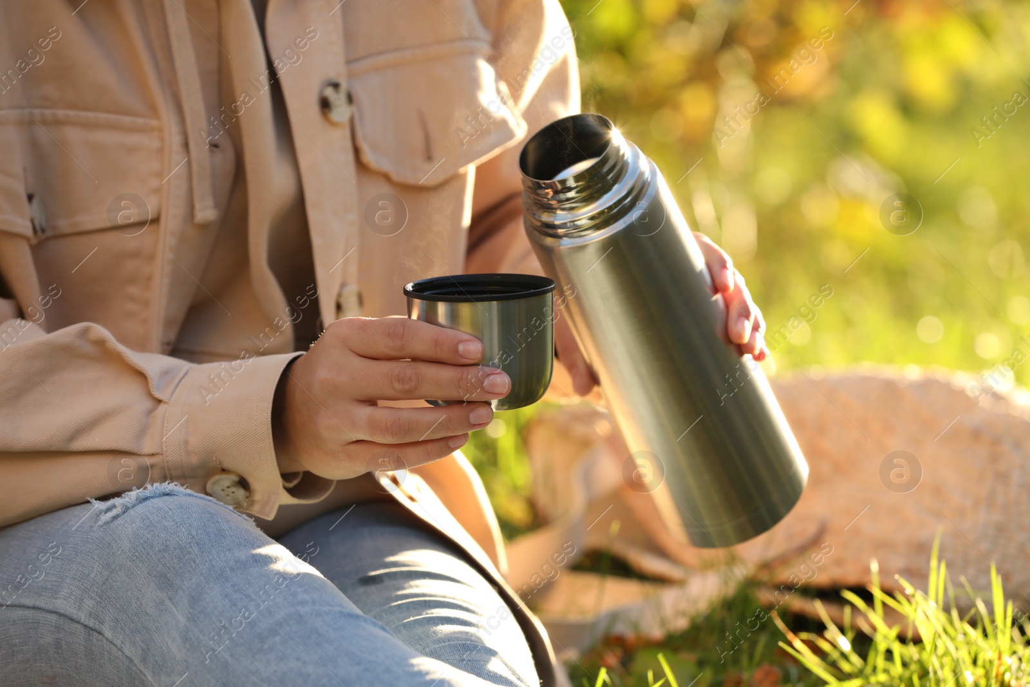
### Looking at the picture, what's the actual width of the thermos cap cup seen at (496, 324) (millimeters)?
77 mm

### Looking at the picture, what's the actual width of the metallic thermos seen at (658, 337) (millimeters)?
78 mm

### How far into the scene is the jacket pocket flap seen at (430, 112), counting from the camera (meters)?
0.840 m

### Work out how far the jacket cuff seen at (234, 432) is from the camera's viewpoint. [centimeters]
68.2 cm

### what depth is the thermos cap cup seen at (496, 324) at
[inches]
25.3 in

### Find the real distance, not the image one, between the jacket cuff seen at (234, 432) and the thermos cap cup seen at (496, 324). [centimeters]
14.5 cm

